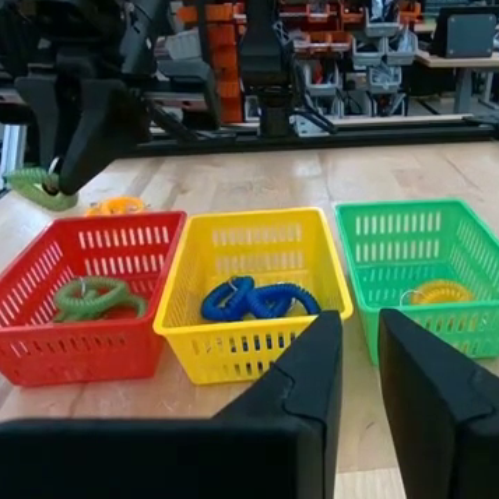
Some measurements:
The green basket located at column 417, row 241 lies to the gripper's right.
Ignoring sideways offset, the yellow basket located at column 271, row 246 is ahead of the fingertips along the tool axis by 26.1 cm.
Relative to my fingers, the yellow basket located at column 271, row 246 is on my left.
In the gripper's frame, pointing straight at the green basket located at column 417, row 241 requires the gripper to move down.
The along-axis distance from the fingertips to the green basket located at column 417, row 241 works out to 27.3 cm.
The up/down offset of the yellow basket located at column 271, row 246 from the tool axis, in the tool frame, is 7.4 cm down.
